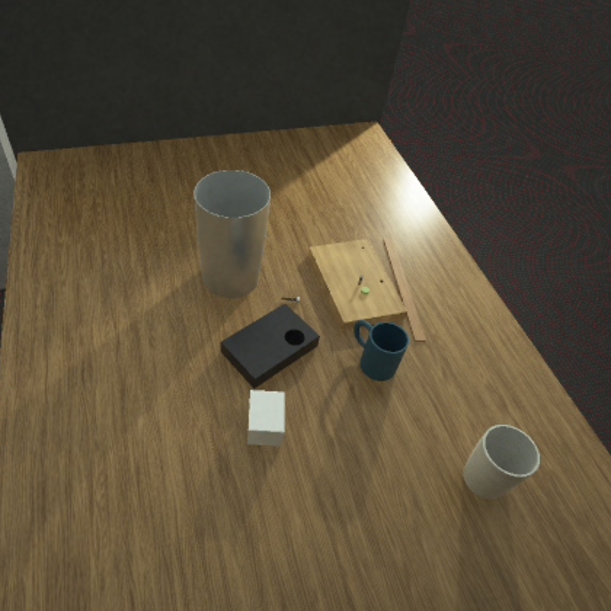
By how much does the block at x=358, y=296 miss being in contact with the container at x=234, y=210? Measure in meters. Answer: 0.117
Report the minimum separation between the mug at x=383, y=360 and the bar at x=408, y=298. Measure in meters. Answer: 0.063
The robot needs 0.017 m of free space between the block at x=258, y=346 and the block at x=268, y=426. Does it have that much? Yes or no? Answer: yes
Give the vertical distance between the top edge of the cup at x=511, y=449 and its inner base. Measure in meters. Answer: 0.095
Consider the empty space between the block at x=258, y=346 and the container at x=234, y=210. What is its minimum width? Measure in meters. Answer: 0.078
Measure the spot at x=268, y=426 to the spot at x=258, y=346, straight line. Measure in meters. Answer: 0.163
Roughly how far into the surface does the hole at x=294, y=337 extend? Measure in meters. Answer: 0.029
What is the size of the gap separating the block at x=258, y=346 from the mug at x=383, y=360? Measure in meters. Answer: 0.062
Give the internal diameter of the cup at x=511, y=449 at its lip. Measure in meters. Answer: 0.072
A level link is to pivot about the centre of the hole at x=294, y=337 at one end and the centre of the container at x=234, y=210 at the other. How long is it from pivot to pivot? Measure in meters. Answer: 0.209
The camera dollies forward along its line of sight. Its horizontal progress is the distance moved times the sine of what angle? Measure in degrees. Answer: 41
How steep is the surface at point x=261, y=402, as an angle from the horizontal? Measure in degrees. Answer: 0
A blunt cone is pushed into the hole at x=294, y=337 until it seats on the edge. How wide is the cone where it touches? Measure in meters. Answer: 0.036
